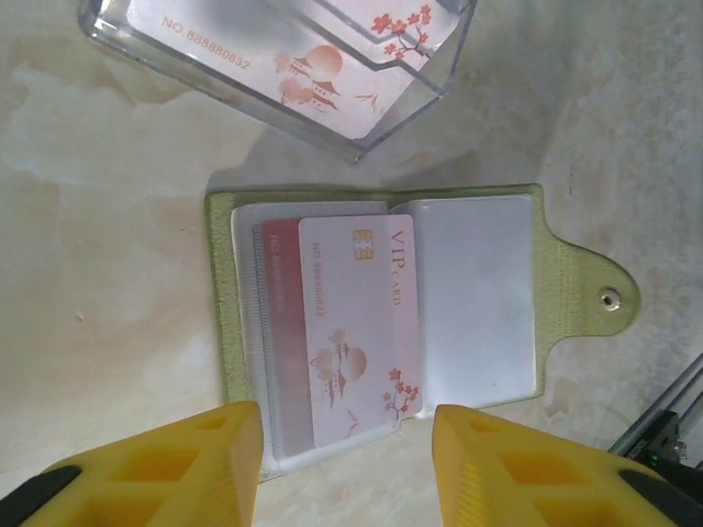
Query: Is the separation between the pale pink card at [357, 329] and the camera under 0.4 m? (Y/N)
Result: Y.
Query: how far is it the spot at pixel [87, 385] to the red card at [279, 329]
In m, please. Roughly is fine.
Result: They're about 0.06 m apart.
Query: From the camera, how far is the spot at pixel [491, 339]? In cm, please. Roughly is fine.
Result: Somewhere near 20 cm.
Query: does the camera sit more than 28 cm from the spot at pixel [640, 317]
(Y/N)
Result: Y.
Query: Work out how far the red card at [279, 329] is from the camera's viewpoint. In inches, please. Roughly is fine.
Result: Maybe 6 in.
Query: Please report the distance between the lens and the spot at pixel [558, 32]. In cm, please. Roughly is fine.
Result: Somewhere near 28 cm.
